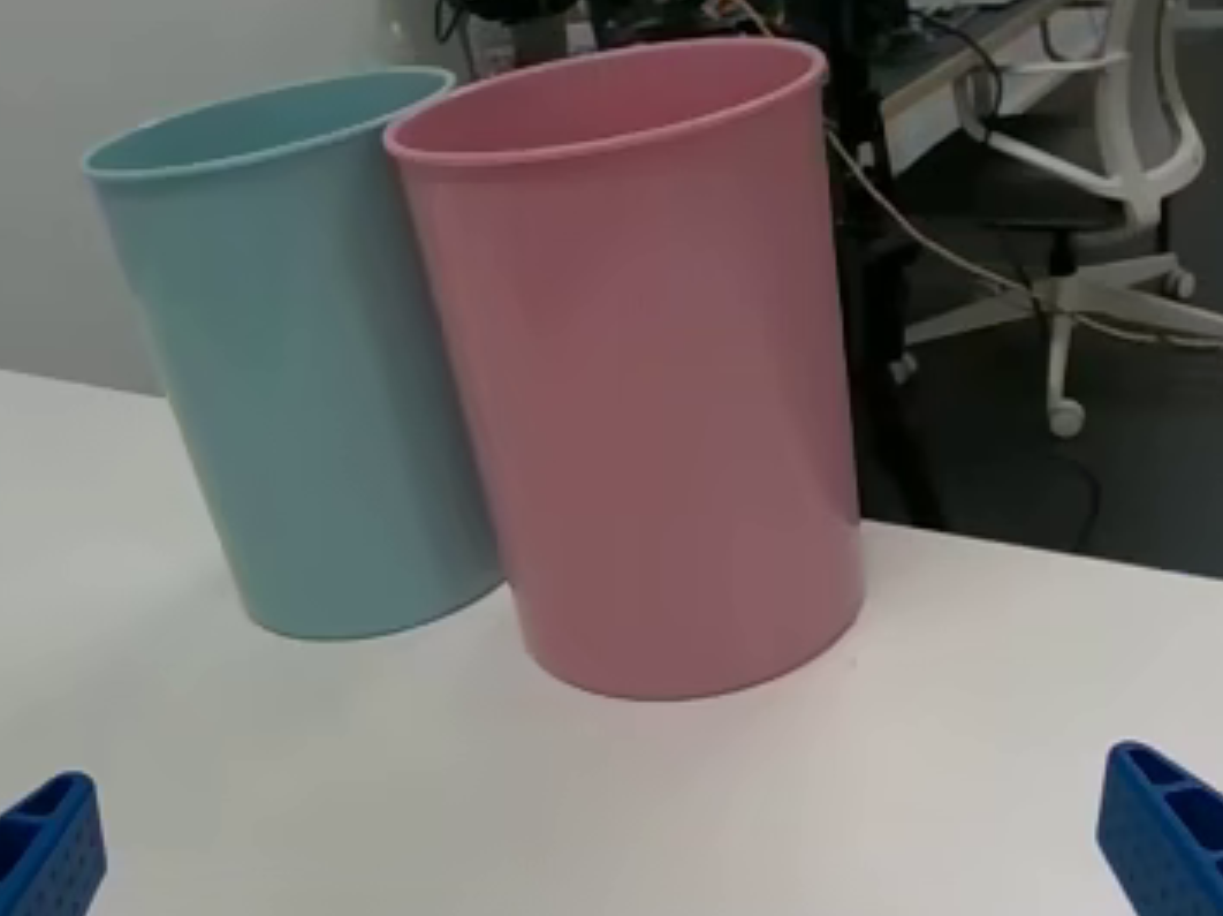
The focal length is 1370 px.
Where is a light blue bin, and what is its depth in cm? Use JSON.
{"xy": [288, 309], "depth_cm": 54.1}
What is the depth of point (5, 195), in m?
1.70
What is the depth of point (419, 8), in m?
2.22
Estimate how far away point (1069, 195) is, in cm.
230.8
